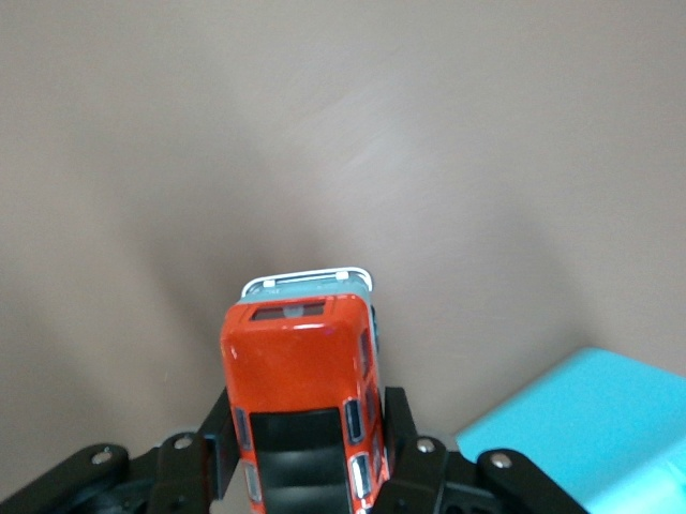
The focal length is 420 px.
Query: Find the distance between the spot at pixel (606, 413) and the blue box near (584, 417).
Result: approx 0.4 inches
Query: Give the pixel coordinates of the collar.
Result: The camera can't see the collar from here.
